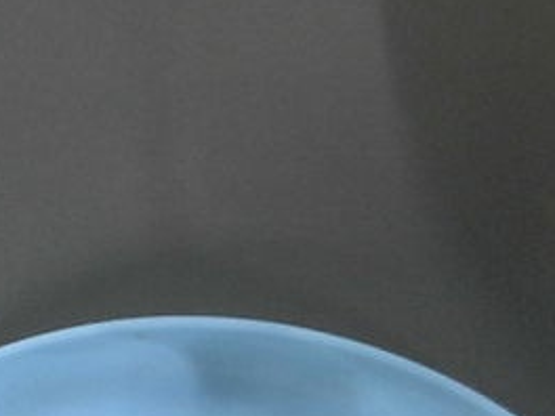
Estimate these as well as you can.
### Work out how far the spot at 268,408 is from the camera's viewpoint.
Estimated at 6.7 inches.

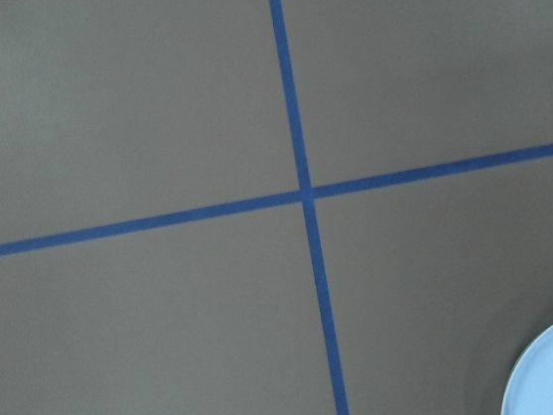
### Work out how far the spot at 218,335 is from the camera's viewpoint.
Estimated at 15.2 inches.

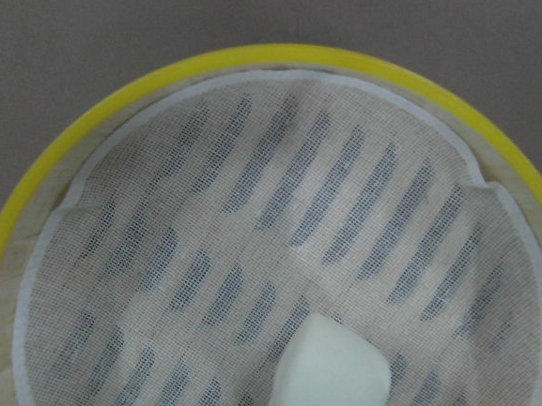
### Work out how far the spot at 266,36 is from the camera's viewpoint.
Estimated at 7.8 inches.

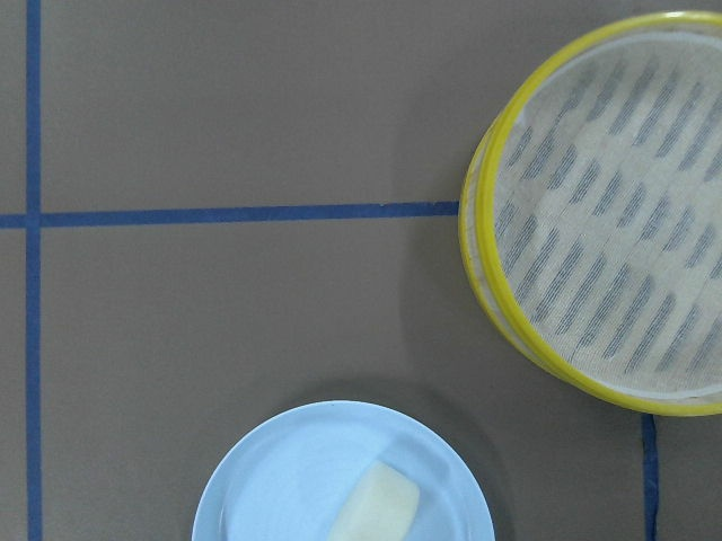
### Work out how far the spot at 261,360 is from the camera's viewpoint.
Estimated at 13.5 inches.

